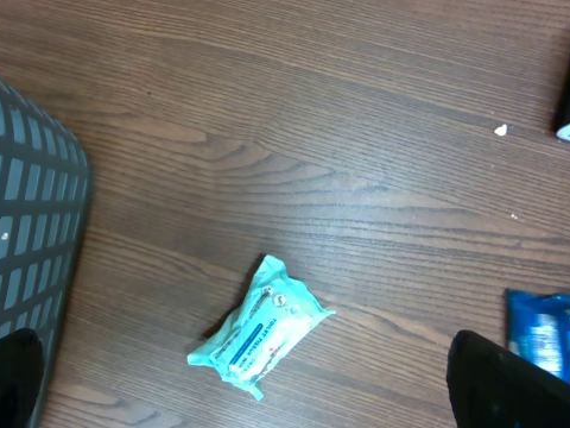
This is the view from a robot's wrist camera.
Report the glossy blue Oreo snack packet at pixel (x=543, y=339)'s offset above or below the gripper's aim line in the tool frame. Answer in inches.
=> 7 inches down.
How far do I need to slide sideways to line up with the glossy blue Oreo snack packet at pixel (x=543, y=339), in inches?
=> 11 inches to the right.
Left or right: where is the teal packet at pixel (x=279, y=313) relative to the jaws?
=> Right.
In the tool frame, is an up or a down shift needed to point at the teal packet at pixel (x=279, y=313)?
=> Down.
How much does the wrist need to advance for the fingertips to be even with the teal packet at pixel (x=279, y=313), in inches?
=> 8 inches.
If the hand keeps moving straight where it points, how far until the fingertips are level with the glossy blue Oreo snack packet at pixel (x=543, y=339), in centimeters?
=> 20 centimeters.
